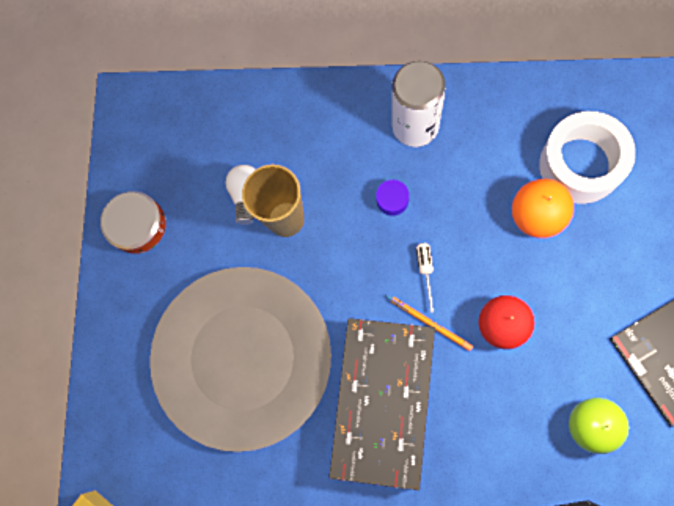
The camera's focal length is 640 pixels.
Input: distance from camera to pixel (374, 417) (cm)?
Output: ~78.9cm
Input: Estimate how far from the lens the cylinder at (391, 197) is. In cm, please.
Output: ~88.1cm
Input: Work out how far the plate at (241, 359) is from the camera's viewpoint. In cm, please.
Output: ~86.4cm
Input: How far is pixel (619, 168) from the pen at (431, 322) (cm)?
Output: ~31.3cm
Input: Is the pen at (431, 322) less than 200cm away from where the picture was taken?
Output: yes
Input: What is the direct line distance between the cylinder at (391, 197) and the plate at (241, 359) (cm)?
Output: ~30.2cm
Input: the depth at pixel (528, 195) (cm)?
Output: ~82.1cm
